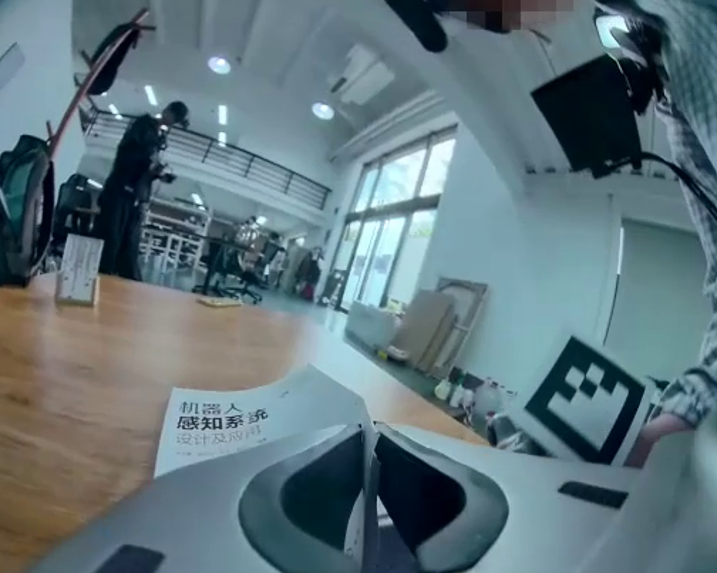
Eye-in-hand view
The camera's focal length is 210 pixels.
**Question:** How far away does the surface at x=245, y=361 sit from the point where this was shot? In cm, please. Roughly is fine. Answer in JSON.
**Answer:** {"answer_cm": 34}

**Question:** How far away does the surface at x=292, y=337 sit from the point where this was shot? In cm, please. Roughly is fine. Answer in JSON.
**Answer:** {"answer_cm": 58}

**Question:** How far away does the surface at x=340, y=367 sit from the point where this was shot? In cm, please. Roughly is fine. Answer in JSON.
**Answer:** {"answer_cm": 47}

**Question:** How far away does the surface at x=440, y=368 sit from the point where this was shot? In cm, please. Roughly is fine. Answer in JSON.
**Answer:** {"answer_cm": 220}

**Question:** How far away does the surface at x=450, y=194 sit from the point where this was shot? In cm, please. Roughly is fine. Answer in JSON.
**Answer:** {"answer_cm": 306}

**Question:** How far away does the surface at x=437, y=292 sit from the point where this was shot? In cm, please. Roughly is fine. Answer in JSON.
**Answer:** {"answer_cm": 269}

